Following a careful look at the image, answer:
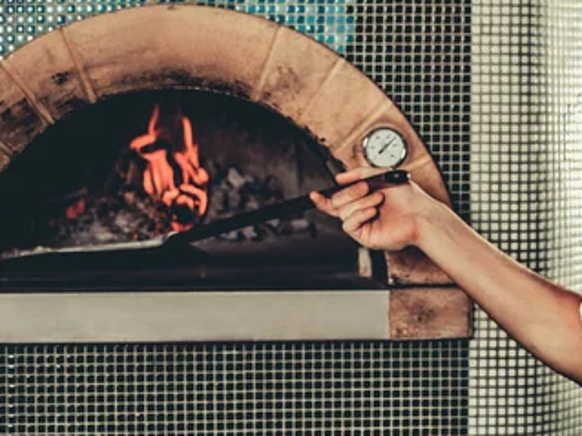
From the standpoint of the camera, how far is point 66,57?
3.51m

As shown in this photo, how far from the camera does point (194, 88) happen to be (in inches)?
139

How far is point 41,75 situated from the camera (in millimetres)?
3515

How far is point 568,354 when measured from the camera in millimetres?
2526

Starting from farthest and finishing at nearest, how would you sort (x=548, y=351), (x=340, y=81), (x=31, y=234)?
(x=31, y=234) → (x=340, y=81) → (x=548, y=351)

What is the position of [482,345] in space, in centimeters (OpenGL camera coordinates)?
(53, -36, -357)

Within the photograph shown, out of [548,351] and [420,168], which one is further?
[420,168]

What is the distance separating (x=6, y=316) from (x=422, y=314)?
1121 millimetres

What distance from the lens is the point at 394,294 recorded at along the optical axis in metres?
3.52

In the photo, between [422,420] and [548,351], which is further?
[422,420]

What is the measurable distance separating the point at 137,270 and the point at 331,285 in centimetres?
63

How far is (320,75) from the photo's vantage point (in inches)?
138

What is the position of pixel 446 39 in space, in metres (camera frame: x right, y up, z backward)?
(0.43, 0.49, -3.55)

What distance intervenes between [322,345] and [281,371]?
0.44ft

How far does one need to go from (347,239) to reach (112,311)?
90 cm

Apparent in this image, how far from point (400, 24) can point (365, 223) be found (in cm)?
97

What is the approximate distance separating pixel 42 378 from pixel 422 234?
1345mm

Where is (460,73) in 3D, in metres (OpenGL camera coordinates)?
(0.47, 0.40, -3.55)

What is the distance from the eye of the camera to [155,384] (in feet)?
11.8

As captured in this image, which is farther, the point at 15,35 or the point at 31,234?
the point at 31,234

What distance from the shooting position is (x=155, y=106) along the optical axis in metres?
4.23

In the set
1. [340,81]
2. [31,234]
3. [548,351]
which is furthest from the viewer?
[31,234]

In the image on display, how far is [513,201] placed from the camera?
355cm
